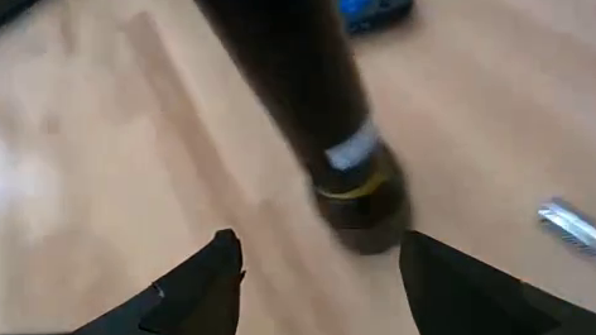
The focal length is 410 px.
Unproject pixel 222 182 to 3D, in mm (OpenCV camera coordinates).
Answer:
(-52, 11, 279)

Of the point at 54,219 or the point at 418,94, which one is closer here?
the point at 418,94

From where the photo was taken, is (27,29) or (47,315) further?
(27,29)

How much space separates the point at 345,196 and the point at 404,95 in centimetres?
10.7

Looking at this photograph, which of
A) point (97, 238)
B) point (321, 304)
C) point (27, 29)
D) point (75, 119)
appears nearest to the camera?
point (321, 304)

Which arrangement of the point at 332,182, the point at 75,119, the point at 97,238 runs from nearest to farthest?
the point at 332,182 → the point at 97,238 → the point at 75,119

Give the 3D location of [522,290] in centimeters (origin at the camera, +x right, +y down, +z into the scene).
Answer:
(3.9, 2.2, 7.2)

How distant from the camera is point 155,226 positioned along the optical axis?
27.9 cm

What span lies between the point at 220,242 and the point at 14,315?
277mm

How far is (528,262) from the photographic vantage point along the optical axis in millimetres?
189

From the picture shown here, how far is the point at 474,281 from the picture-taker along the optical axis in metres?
0.075

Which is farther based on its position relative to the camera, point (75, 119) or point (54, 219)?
point (75, 119)

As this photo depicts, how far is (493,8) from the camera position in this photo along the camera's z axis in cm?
27.6

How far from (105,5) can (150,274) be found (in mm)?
377

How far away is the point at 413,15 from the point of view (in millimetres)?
299

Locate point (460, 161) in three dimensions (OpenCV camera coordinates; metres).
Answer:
(0.089, -0.003, 0.227)

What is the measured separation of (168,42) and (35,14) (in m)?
0.298

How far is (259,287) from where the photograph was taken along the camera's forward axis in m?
0.228

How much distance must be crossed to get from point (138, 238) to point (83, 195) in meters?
0.080

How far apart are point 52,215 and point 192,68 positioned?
0.168 metres

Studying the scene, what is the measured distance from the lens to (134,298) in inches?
2.61

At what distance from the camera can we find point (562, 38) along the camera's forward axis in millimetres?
246

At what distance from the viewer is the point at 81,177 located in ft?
1.104
